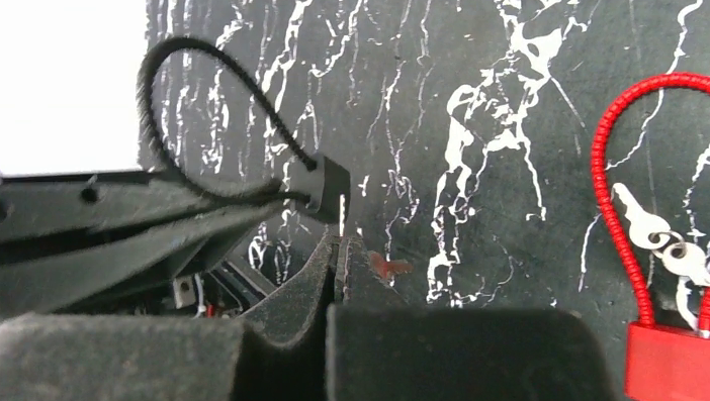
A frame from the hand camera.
Find the distance between the surface at (209, 248) and the camera.
22.9 centimeters

camera-to-surface at (294, 120) minus camera-to-surface at (599, 146)?
18.2 centimeters

Given the surface at (157, 204) and the surface at (85, 79), return the one farther from the camera.
The surface at (85, 79)

How far does the camera sit from the surface at (265, 89)?
41.4 centimeters

Report the depth value at the surface at (55, 1).
59.9 centimeters

